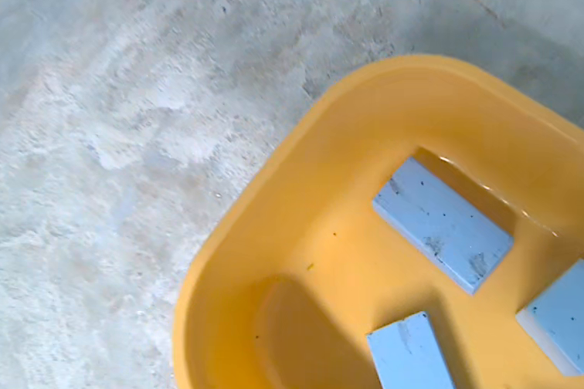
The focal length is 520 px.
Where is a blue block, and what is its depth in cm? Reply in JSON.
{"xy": [421, 208], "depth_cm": 23.7}
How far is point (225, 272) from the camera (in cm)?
22.1
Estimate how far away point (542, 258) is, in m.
0.234
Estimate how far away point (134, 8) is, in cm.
33.0
